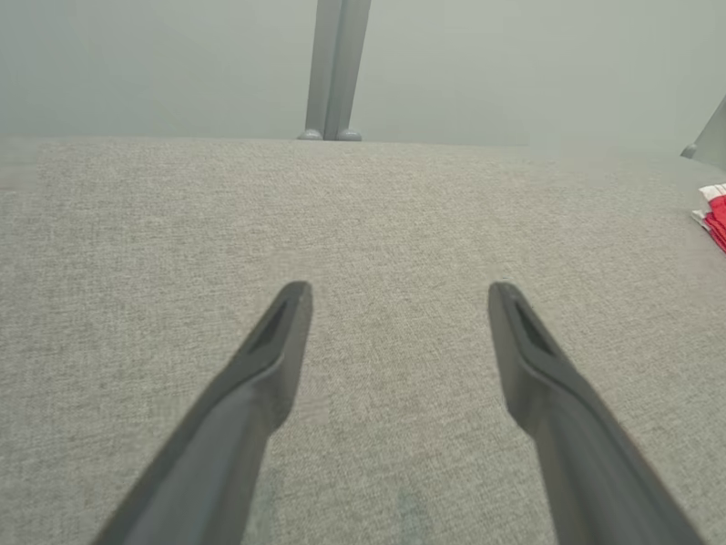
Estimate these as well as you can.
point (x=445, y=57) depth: 65 cm.
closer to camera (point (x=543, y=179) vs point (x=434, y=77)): Point (x=543, y=179).
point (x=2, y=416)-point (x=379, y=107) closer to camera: Point (x=2, y=416).
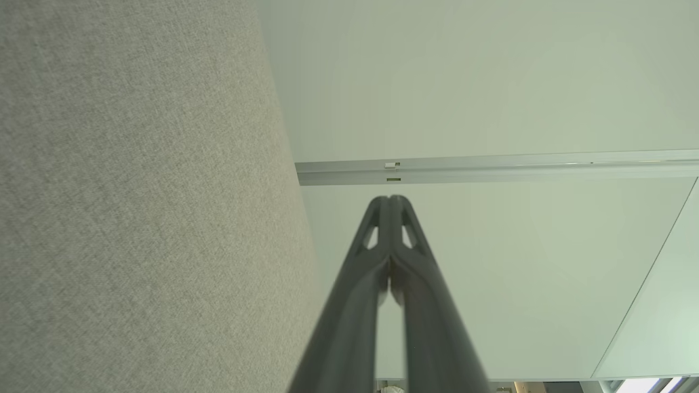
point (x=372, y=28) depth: 60 cm.
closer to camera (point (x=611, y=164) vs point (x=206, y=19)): Point (x=206, y=19).
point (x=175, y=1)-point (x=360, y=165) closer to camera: Point (x=175, y=1).
